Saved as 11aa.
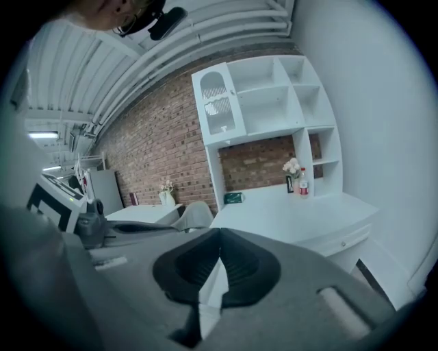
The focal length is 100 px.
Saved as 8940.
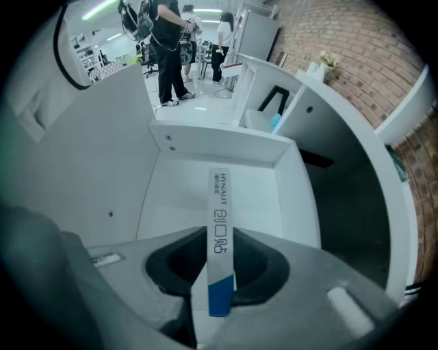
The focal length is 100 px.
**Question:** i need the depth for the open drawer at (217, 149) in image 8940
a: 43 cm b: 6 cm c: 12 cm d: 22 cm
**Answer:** d

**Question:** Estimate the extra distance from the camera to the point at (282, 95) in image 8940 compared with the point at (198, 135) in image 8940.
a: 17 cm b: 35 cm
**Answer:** b

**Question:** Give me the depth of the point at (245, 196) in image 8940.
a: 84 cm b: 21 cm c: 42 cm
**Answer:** b

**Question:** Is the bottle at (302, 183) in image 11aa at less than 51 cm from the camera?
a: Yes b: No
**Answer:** b

